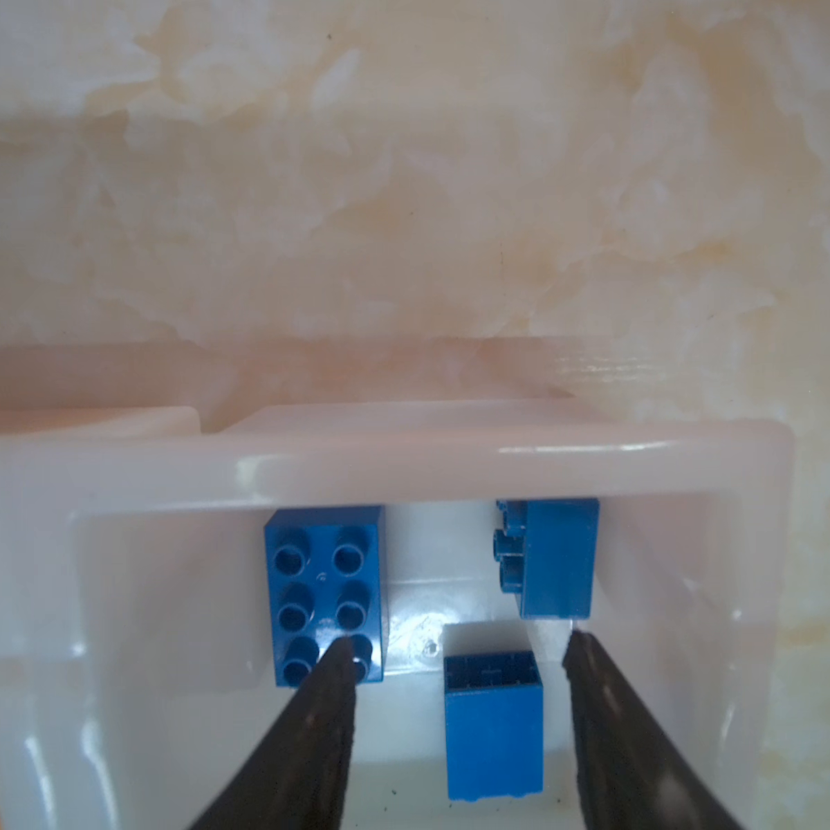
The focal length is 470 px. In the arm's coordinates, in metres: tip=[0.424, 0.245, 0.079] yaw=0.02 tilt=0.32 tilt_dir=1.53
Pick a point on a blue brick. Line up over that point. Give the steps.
Blue brick: at (493, 725)
Going straight down, the gripper lands at: (450, 532)
Gap right in the picture ~ 0.014 m
Gap up in the picture ~ -0.054 m
Picture right, in the arm's axes = (cos(yaw), sin(yaw)) = (cos(0.02), sin(0.02)) = (1.000, 0.020)
Picture up, in the arm's axes = (-sin(yaw), cos(yaw)) = (-0.020, 1.000)
Move = gap right * picture right + gap up * picture up = 0.014 * (1.000, 0.020) + (-0.054) * (-0.020, 1.000) = (0.015, -0.054) m
Target = tip + move = (0.424, 0.245) + (0.015, -0.054) = (0.439, 0.191) m
Length of the move = sqrt(0.015**2 + (-0.054)**2) = 0.056 m
Already lined up (within 0.02 m)? 0.056 >= 0.02, so no
